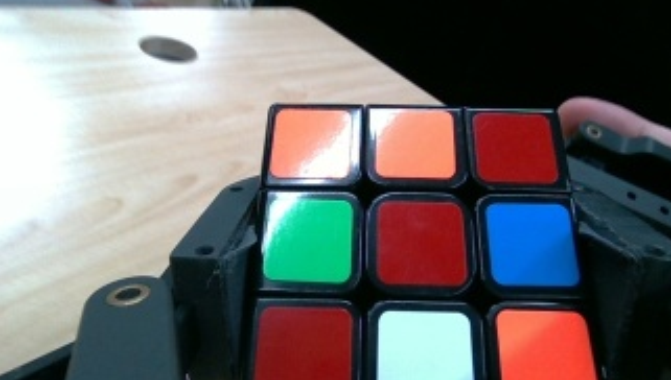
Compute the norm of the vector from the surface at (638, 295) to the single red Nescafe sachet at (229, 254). I don't see the single red Nescafe sachet anywhere in the frame.
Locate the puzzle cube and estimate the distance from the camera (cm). (421, 257), 8.8 centimetres
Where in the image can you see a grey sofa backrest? This image doesn't seem to have a grey sofa backrest in it.
